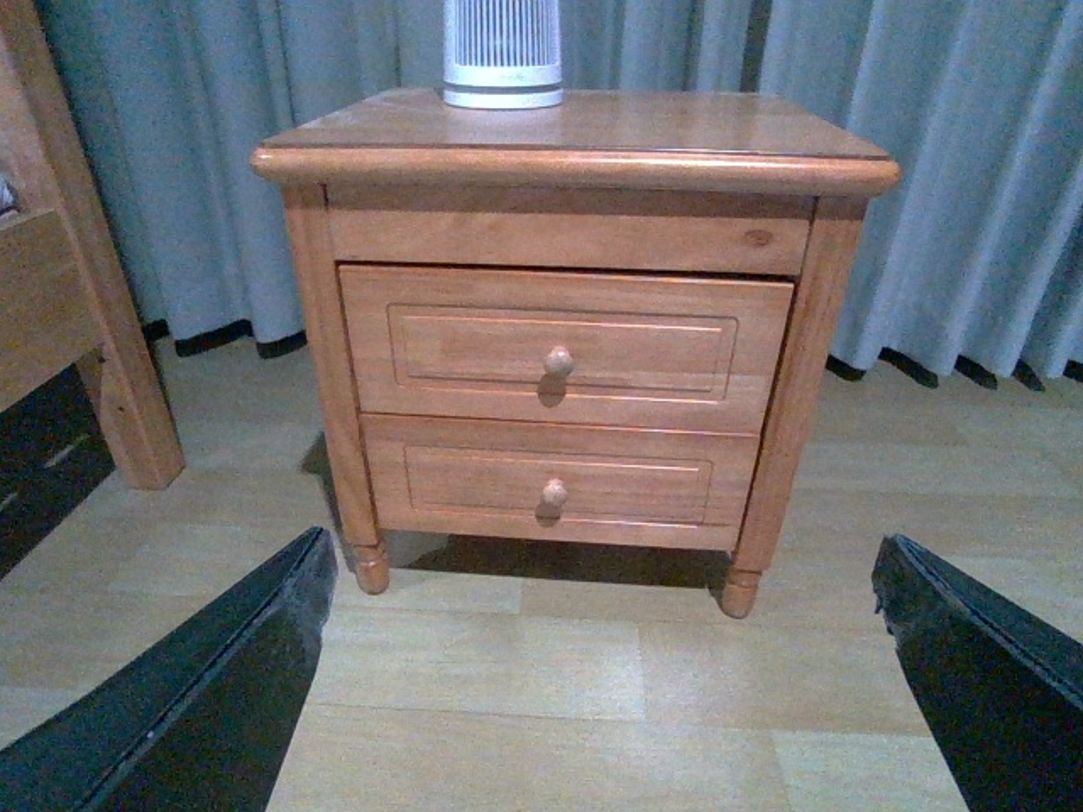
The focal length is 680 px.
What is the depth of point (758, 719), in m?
0.636
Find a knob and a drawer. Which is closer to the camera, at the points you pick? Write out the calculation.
Knob: at (554, 494), depth ~ 61.7 cm
Drawer: at (449, 342), depth ~ 55.6 cm
Comparison: 55.6 < 61.7
Answer: drawer
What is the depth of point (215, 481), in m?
0.959
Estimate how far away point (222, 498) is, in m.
0.923
